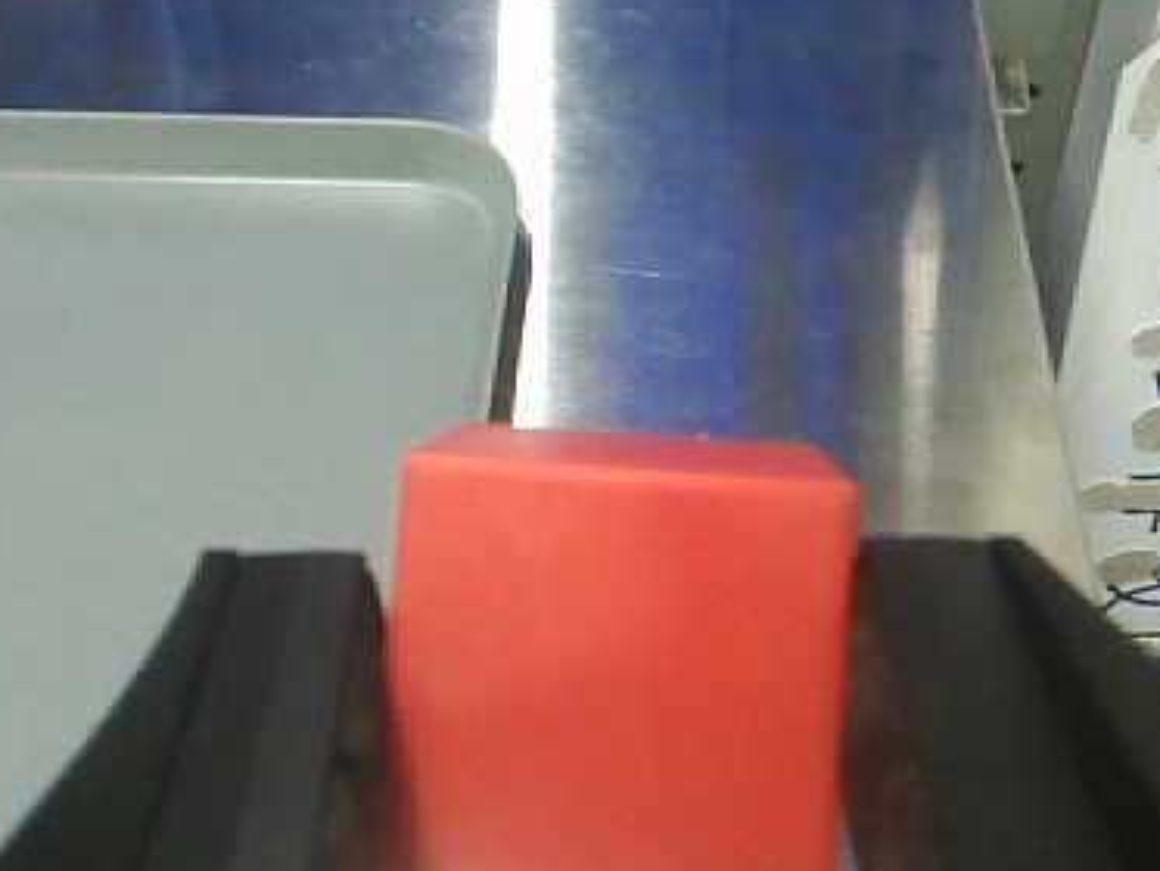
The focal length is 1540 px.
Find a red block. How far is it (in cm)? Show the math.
Pixel: (620, 682)
Opposite edges: (386, 671), (845, 704)
Size in the image = √((845 - 386)² + (704 - 671)²) = 460 px
Actual size ≈ 3.2 cm
Depth = focal length · actual size / size in the image = 1540 · 3.2 / 460 = 10.7 cm
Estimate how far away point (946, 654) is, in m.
0.100
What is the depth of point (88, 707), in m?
0.321
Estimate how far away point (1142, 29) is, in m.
0.828
